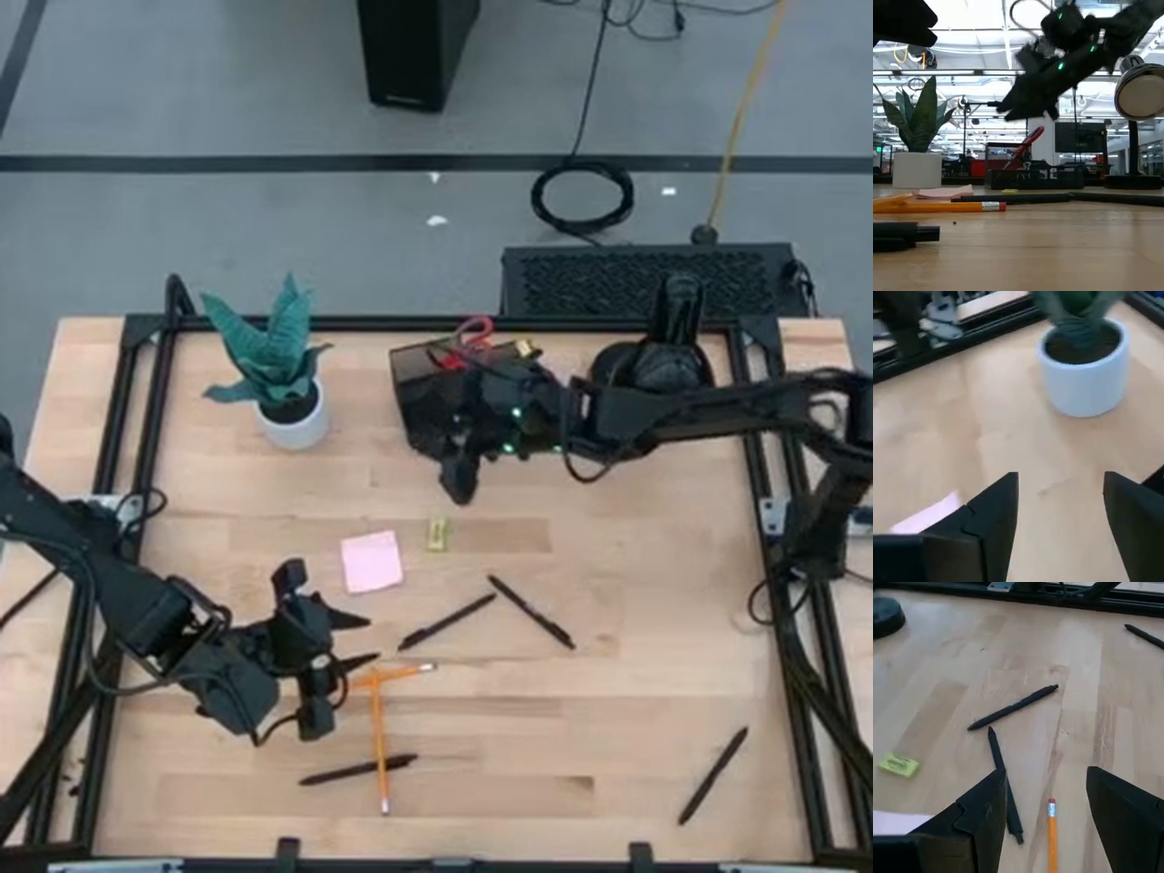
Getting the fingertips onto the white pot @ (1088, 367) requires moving 40 millimeters to the right, 31 millimeters up and 161 millimeters forward.
